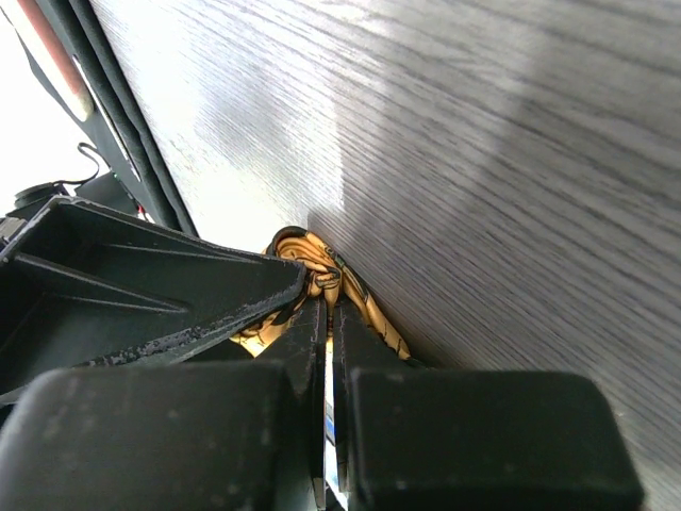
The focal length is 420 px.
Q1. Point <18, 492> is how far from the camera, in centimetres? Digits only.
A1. 2.9

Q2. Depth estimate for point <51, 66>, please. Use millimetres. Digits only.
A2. 362

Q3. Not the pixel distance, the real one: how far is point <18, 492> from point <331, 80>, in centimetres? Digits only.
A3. 8.4

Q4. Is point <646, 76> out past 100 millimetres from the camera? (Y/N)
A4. N

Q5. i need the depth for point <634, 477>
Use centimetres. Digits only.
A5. 3.0

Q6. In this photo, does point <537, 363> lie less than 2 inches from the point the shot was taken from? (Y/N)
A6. N

